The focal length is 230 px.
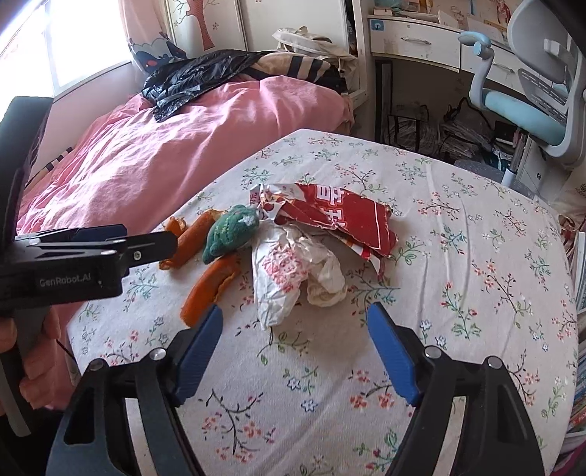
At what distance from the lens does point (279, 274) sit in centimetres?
12.7

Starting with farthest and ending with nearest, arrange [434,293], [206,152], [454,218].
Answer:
[206,152]
[454,218]
[434,293]

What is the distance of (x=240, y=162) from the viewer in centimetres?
31.2

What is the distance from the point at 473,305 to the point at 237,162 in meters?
0.328

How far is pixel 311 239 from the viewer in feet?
0.495

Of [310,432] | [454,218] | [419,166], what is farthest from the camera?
[419,166]

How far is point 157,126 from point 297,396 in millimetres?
524

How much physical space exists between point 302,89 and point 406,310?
0.517 meters

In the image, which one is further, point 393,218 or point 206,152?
point 206,152

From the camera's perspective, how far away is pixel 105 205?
0.717 feet

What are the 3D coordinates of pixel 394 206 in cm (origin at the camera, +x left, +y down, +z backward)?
(-10.1, -3.3, -21.6)

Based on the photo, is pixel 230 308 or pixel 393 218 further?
pixel 393 218

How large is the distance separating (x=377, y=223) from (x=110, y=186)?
0.323 meters

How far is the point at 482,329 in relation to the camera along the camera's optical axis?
11.6cm

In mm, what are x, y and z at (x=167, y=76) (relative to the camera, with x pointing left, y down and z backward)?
(583, -762, -775)

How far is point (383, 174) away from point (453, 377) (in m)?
0.246

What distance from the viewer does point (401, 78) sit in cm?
103.8

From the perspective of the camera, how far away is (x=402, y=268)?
165 millimetres

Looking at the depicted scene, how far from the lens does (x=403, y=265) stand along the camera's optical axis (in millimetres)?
167

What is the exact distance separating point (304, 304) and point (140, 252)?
0.109 m

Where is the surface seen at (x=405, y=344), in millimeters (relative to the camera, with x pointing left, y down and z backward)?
(-40, 37, -69)

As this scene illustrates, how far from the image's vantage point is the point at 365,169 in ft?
0.874
